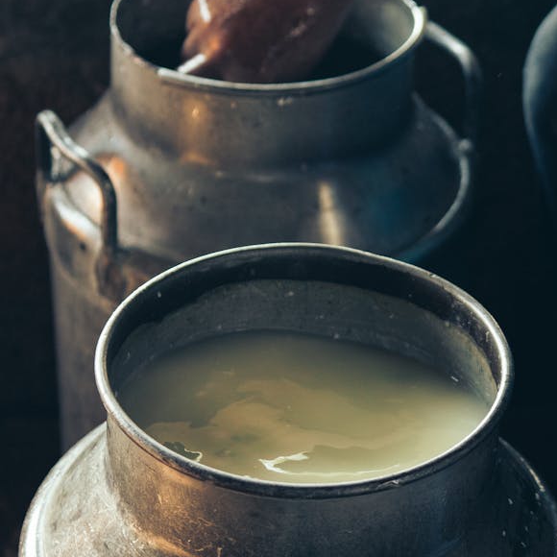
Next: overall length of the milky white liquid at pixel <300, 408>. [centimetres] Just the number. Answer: 21.4
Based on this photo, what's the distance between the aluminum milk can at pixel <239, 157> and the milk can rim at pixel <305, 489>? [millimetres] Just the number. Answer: 373
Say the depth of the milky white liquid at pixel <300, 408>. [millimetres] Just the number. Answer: 1224
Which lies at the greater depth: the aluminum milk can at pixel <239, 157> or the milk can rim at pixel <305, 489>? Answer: aluminum milk can
